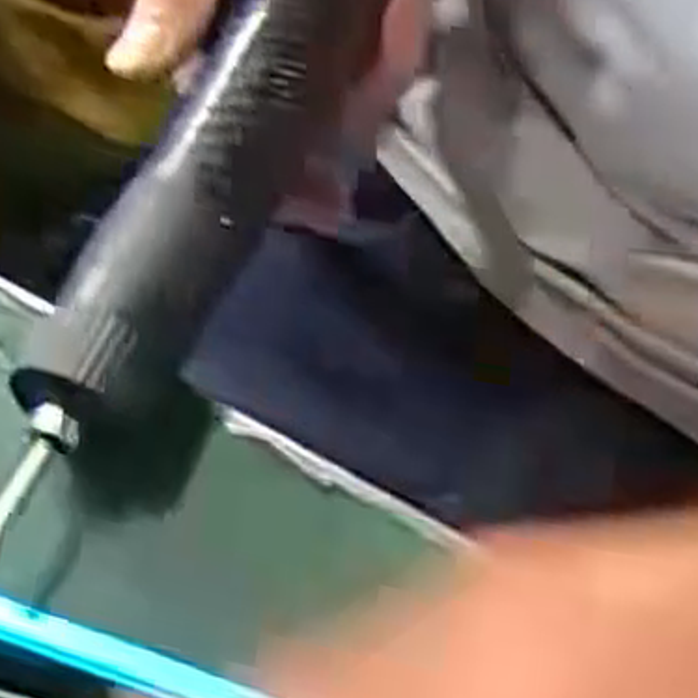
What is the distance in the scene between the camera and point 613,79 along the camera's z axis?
0.443 m

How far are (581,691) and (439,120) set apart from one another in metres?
0.317

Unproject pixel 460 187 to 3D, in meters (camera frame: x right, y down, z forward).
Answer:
(0.037, -0.053, 0.482)

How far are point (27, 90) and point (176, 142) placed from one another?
869mm

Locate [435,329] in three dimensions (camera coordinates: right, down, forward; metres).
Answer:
(0.029, -0.006, 0.481)

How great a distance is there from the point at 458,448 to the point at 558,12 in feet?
0.466

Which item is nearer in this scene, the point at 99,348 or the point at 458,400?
the point at 99,348

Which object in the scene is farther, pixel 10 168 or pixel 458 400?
pixel 10 168

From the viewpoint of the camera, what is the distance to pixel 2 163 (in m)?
1.167

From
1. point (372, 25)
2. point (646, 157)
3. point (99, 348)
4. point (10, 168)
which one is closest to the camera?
point (99, 348)

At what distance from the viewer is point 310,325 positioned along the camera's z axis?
1.527 feet

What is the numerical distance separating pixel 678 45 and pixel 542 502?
0.508 feet

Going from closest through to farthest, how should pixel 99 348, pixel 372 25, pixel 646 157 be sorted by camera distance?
pixel 99 348 → pixel 372 25 → pixel 646 157

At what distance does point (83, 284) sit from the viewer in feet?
1.110

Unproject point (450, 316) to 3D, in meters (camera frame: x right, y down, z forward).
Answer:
(0.034, -0.011, 0.483)

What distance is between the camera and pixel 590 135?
459mm

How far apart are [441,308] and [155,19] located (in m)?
0.152

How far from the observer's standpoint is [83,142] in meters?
1.218

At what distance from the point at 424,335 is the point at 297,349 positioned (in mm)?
46

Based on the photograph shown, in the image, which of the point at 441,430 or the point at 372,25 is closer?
the point at 372,25

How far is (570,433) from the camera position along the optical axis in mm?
484

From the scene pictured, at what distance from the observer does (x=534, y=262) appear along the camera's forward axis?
0.471 m

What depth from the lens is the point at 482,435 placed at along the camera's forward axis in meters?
0.479
